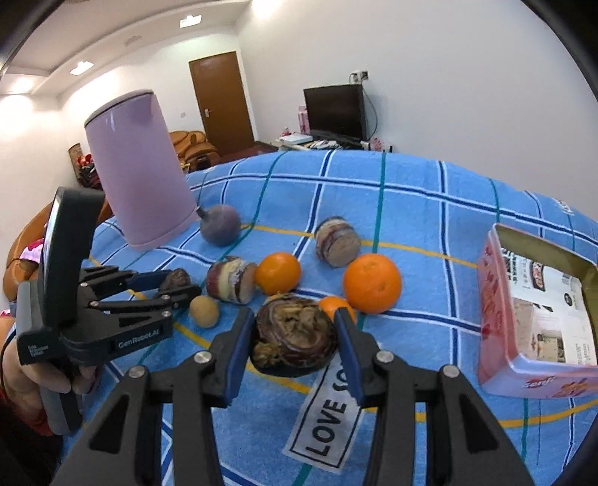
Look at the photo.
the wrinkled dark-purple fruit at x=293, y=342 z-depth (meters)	0.095
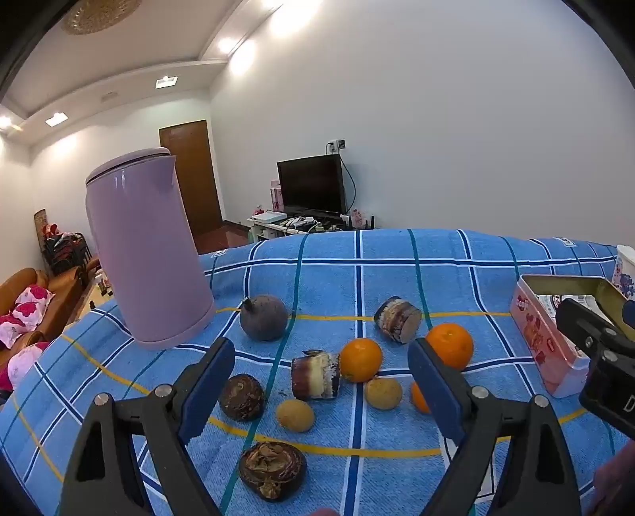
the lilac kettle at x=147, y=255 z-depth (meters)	0.214
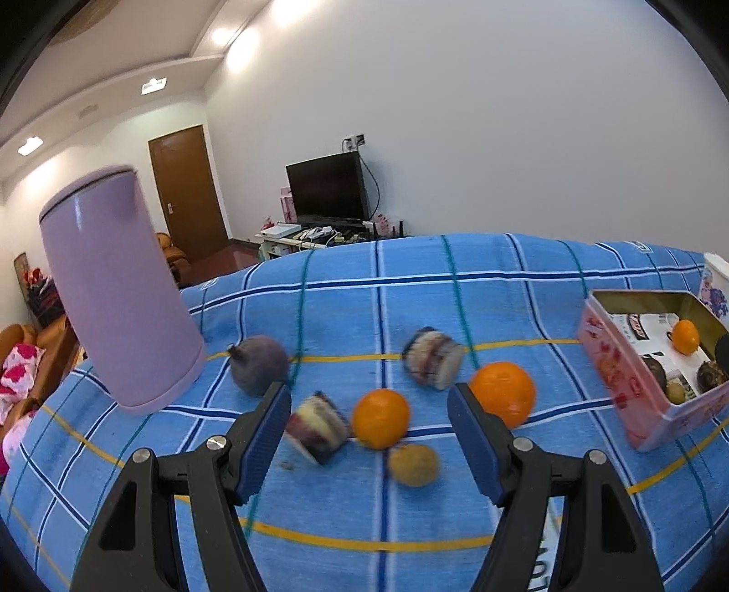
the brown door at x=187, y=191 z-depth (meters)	3.245
